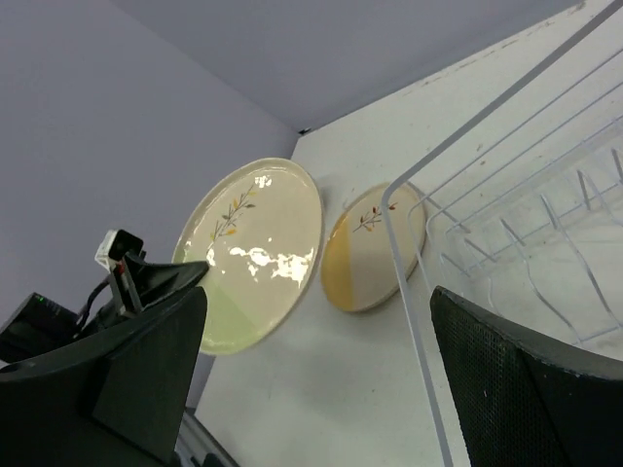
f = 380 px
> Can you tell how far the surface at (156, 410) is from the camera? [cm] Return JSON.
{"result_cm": 10.6}
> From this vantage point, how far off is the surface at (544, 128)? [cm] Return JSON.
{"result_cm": 42.6}
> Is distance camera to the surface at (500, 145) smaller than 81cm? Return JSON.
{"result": true}
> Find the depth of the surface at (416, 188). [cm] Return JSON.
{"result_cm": 54.4}
